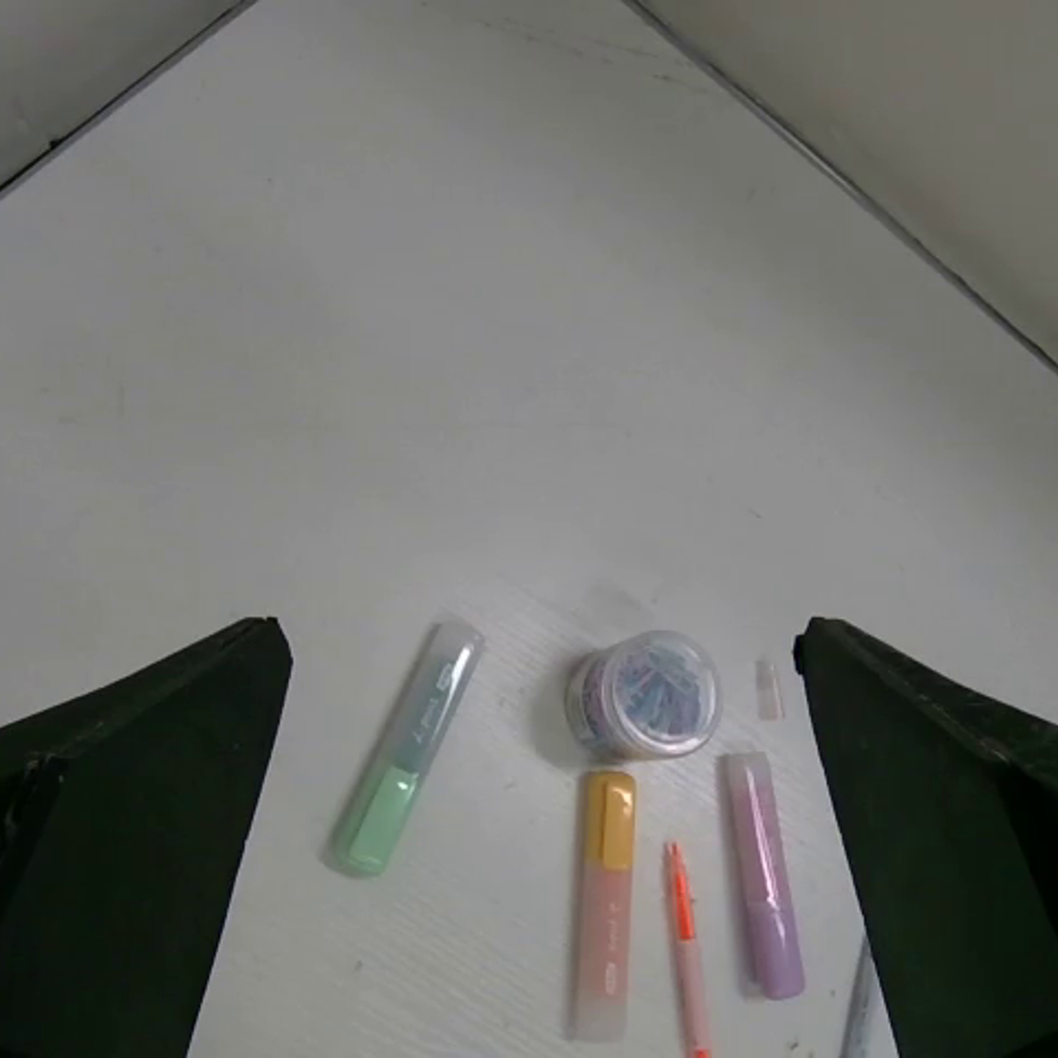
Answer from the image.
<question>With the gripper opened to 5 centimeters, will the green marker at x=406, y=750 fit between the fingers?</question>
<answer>Yes.</answer>
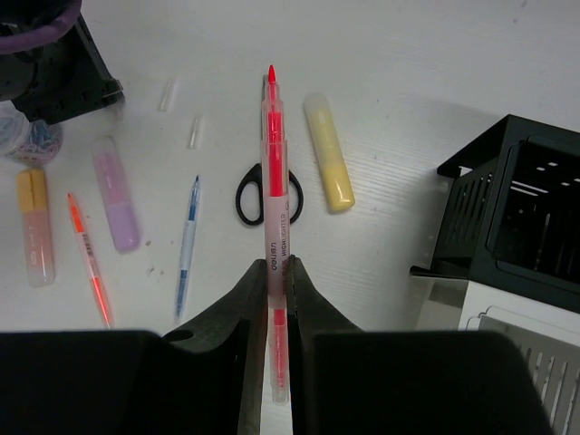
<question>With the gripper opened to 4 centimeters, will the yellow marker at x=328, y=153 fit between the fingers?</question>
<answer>Yes.</answer>
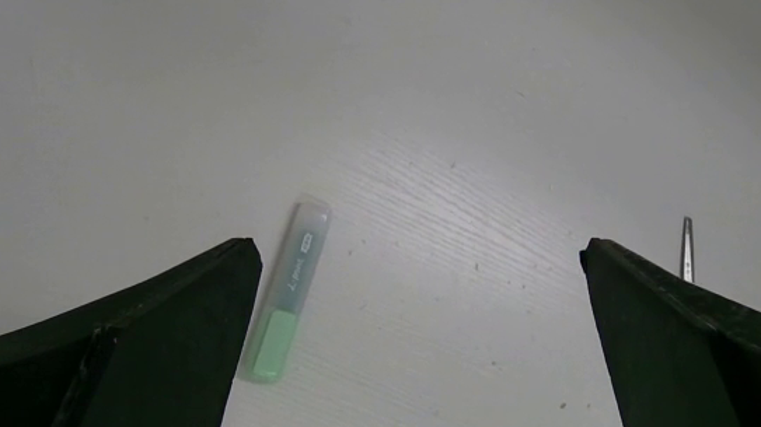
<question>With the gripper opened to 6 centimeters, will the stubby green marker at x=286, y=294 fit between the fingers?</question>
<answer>Yes.</answer>
